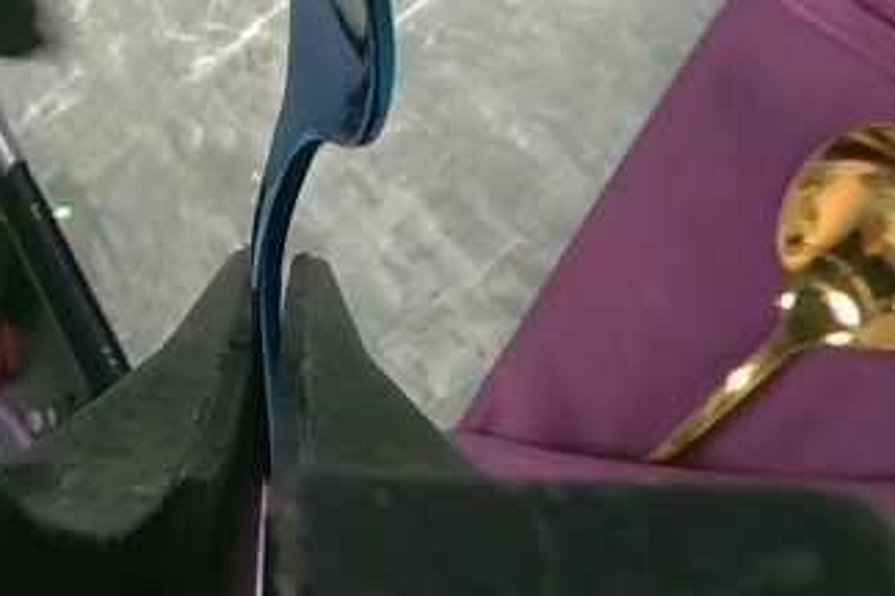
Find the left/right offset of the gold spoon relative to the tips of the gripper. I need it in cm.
10.9 centimetres to the right
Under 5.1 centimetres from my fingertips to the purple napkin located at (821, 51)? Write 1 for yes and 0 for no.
0
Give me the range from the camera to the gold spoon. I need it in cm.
19.4 centimetres
